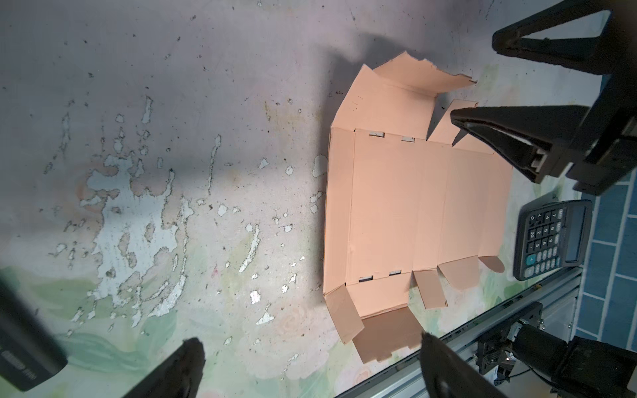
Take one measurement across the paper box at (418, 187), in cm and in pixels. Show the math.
Physical size ≈ 25.8 cm
Edges: (409, 346), (426, 60)
Size in pixels = √((426 - 409)² + (346 - 60)²) = 287 px
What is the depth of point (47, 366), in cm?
13.9
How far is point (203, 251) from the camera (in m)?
0.17
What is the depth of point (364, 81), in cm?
19.3
